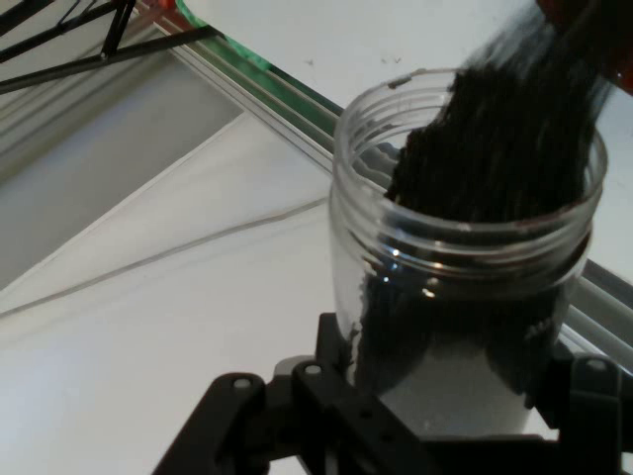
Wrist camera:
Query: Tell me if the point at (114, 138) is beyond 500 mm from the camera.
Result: Yes.
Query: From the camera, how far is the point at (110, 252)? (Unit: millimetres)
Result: 874 mm from the camera.
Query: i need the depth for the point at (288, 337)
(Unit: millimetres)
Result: Close to 706 mm.
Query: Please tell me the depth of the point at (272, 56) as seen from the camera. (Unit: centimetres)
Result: Its depth is about 66.8 cm.
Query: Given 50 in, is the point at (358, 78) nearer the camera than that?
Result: Yes.
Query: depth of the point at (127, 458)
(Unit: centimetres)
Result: Its depth is about 66.8 cm.
